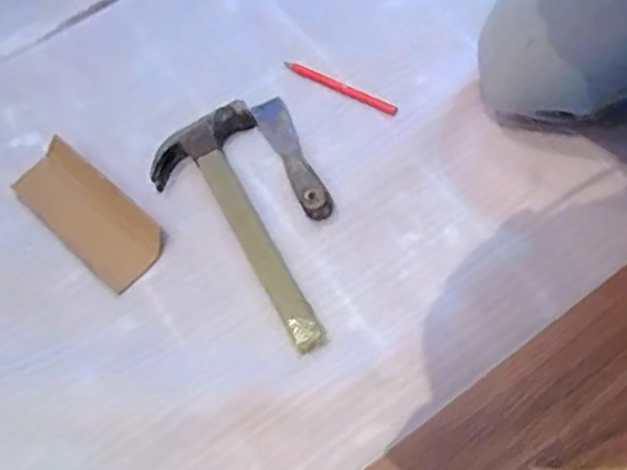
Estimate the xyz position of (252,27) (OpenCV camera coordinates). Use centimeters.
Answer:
(-6.7, -24.9, 77.3)

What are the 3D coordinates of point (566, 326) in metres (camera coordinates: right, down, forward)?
(0.203, 0.073, 0.441)

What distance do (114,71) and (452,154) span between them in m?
0.414

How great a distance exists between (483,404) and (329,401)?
14.1 centimetres

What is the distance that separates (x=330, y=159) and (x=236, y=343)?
21.9 cm

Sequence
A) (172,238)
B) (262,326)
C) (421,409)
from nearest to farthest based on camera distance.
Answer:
1. (421,409)
2. (262,326)
3. (172,238)

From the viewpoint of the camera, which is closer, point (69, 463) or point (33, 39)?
point (69, 463)

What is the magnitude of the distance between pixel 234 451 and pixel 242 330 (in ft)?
0.371

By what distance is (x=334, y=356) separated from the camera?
53.8cm

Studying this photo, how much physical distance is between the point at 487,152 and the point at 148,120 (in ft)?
1.239

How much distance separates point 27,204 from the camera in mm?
690

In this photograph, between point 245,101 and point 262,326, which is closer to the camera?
point 262,326

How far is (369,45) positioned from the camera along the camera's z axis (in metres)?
0.718

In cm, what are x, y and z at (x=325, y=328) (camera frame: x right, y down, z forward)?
(1.3, 8.9, 55.3)

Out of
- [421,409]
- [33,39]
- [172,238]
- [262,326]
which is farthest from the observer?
[33,39]

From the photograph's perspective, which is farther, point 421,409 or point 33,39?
point 33,39

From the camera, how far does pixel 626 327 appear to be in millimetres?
423

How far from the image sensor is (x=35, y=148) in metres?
0.730

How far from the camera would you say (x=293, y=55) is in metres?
0.738

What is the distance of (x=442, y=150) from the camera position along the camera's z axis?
62.2 centimetres

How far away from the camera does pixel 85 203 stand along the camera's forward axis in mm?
678

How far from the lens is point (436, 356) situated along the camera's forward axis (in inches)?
20.05

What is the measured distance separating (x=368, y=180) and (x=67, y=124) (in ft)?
1.143
